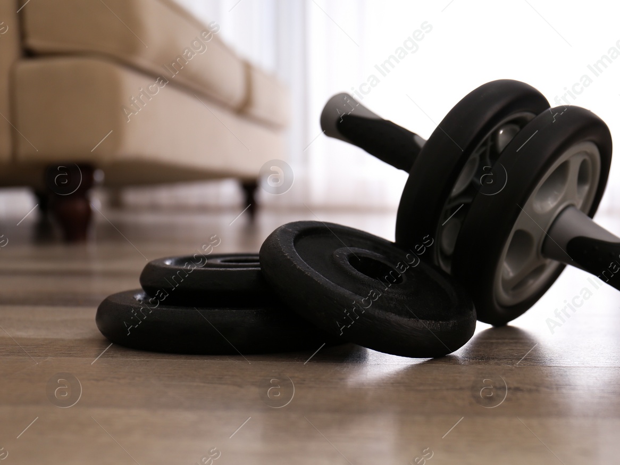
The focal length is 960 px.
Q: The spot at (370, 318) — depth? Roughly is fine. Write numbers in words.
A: Fifty centimetres.
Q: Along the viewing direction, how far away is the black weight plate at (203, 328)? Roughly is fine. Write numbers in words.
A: Fifty-two centimetres.
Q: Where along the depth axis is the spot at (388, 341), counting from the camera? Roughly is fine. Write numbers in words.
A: Fifty centimetres.
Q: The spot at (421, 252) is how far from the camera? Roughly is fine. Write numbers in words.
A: Fifty-nine centimetres.
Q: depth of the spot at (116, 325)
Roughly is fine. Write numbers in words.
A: Fifty-four centimetres.
